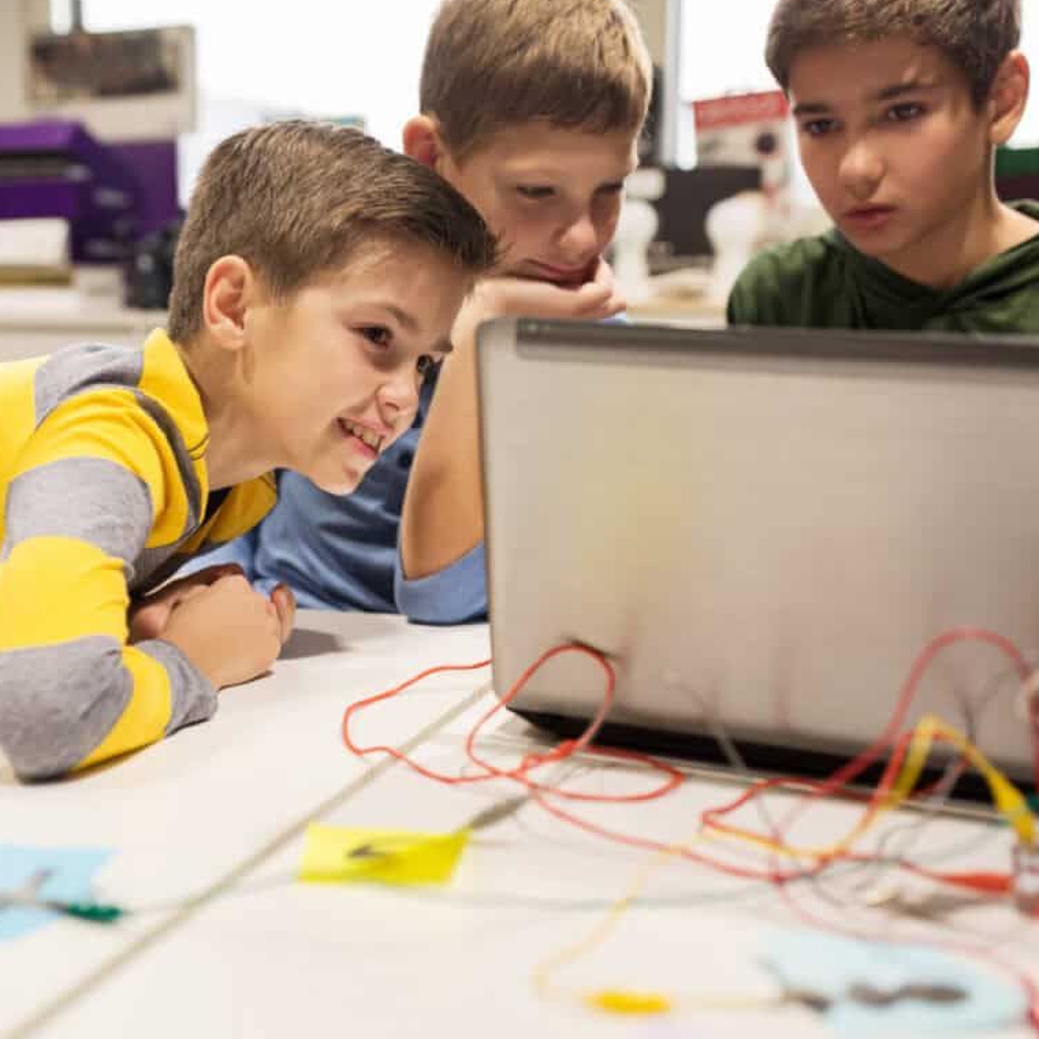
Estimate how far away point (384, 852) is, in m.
0.543
